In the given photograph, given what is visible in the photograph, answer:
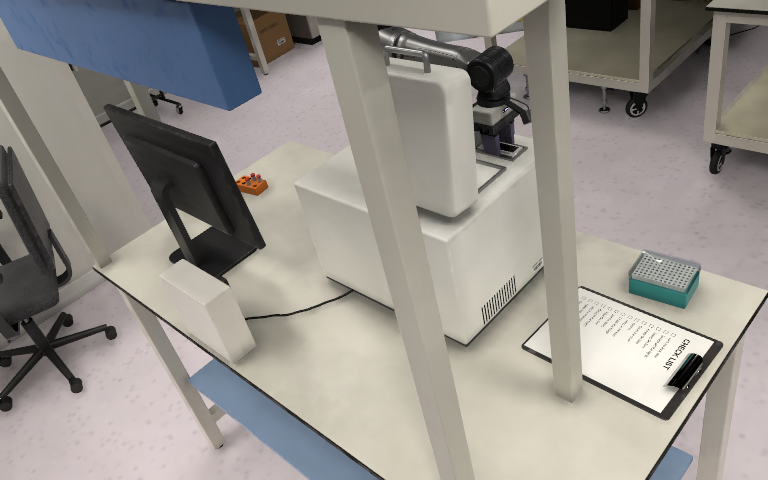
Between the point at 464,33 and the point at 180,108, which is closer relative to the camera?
the point at 464,33

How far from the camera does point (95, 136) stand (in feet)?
10.862

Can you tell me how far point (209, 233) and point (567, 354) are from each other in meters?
1.186

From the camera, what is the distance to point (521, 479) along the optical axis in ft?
3.805

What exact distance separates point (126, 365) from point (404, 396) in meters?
2.034

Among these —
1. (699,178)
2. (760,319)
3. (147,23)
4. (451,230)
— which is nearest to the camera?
(147,23)

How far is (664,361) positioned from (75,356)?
2.708 meters

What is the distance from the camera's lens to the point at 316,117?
4.647 meters

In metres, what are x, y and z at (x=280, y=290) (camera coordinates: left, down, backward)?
(0.266, 0.130, -1.719)

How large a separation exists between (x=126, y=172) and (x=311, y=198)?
3.471 metres

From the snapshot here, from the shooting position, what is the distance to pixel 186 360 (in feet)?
9.621

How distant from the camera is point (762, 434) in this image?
210.3 centimetres

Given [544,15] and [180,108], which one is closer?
[544,15]

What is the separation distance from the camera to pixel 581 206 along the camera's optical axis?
3.224m

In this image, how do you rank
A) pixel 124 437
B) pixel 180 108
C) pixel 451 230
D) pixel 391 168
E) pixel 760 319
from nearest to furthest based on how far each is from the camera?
pixel 391 168, pixel 451 230, pixel 760 319, pixel 124 437, pixel 180 108

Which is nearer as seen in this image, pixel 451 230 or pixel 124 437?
pixel 451 230

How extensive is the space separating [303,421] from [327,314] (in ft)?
1.016

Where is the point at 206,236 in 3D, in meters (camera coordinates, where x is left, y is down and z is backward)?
(0.525, -0.010, -1.978)

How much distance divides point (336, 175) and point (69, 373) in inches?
78.63

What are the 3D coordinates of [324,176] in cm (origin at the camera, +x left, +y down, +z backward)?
(13.6, -14.5, -153.1)

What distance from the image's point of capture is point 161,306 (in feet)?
5.808

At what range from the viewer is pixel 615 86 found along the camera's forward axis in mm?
3723

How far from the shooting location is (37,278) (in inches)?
111.97
